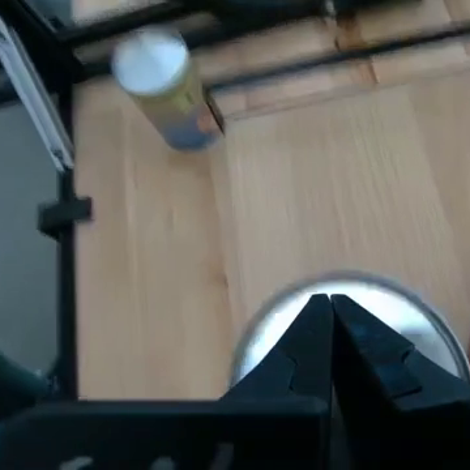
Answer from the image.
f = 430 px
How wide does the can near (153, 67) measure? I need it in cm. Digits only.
5.7

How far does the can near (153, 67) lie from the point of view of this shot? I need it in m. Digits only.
0.362

